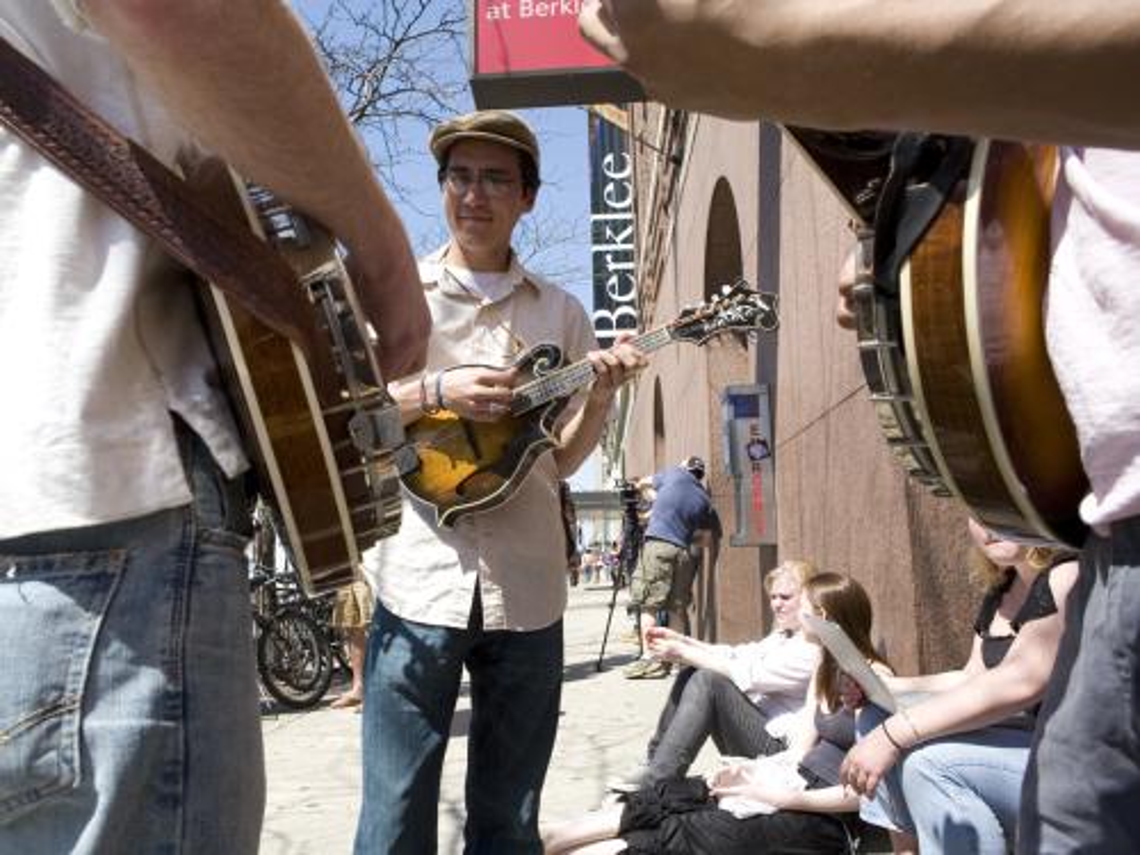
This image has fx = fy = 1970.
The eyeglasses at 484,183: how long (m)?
About 0.14 m
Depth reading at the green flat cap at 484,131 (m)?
About 3.60 m
